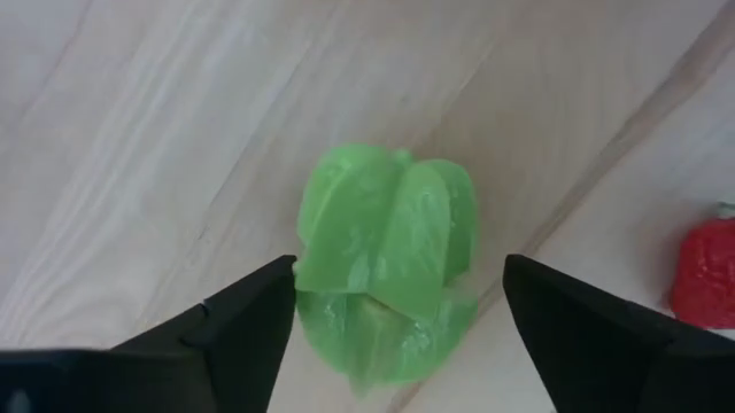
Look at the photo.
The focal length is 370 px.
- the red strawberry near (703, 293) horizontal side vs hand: right
